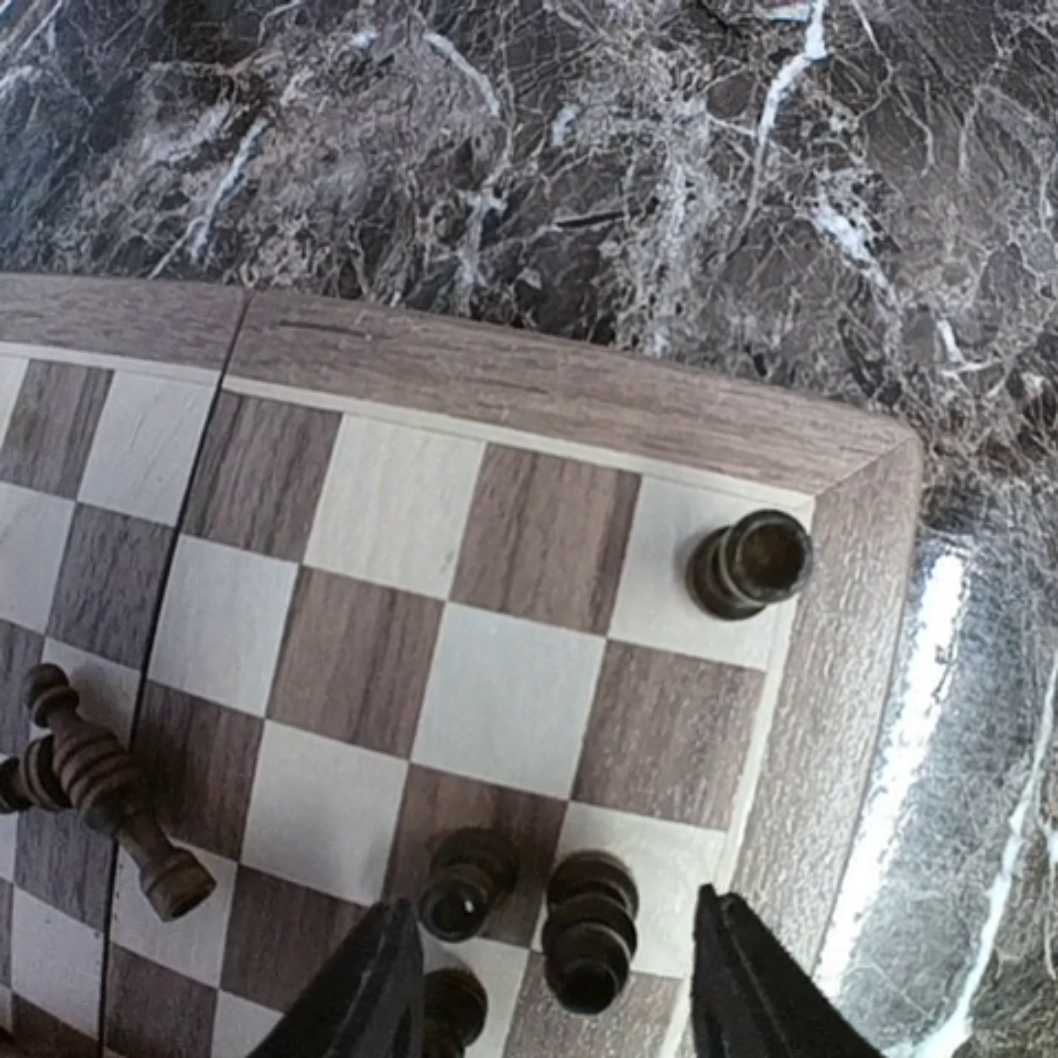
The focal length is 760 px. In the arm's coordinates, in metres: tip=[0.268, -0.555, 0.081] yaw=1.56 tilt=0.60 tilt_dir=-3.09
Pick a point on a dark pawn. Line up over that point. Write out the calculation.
Dark pawn: pixel (472, 880)
Going straight down, the gripper lands at: (558, 921)
Offset right in the picture ≈ -0.013 m
Offset up in the picture ≈ 0.003 m
Picture right, in the arm's axes = (cos(yaw), sin(yaw)) = (cos(1.56), sin(1.56)) = (0.011, 1.000)
Picture up, in the arm's axes = (-sin(yaw), cos(yaw)) = (-1.000, 0.011)
Move = offset right · picture right + offset up · picture up = -0.013 · (0.011, 1.000) + 0.003 · (-1.000, 0.011) = (-0.003, -0.013) m
New position = tip + move = (0.268, -0.555) + (-0.003, -0.013) = (0.265, -0.568) m
Distance to move = √((-0.003)² + (-0.013)²) = 0.013 m
Lined up before moving (within 0.02 m)? 0.013 < 0.02, so yes
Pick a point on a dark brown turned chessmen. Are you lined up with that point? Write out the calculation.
Dark brown turned chessmen: pixel (750, 563)
Going straight down, the gripper lands at: (558, 921)
Offset right in the picture ≈ 0.028 m
Offset up in the picture ≈ 0.050 m
Picture right, in the arm's axes = (cos(yaw), sin(yaw)) = (cos(1.56), sin(1.56)) = (0.011, 1.000)
Picture up, in the arm's axes = (-sin(yaw), cos(yaw)) = (-1.000, 0.011)
Move = offset right · picture right + offset up · picture up = 0.028 · (0.011, 1.000) + 0.050 · (-1.000, 0.011) = (-0.050, 0.029) m
New position = tip + move = (0.268, -0.555) + (-0.050, 0.029) = (0.218, -0.526) m
Distance to move = √((-0.050)² + 0.029²) = 0.058 m
Lined up (within 0.02 m)? 0.058 ≥ 0.02, so no
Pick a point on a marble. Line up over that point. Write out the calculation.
Marble: pixel (970, 221)
Going straight down, the gripper lands at: (558, 921)
Offset right in the picture ≈ 0.113 m
Offset up in the picture ≈ 0.146 m
Picture right, in the arm's axes = (cos(yaw), sin(yaw)) = (cos(1.56), sin(1.56)) = (0.011, 1.000)
Picture up, in the arm's axes = (-sin(yaw), cos(yaw)) = (-1.000, 0.011)
Move = offset right · picture right + offset up · picture up = 0.113 · (0.011, 1.000) + 0.146 · (-1.000, 0.011) = (-0.145, 0.115) m
New position = tip + move = (0.268, -0.555) + (-0.145, 0.115) = (0.123, -0.440) m
Distance to move = √((-0.145)² + 0.115²) = 0.185 m
Lined up before moving (within 0.02 m)? 0.185 ≥ 0.02, so no
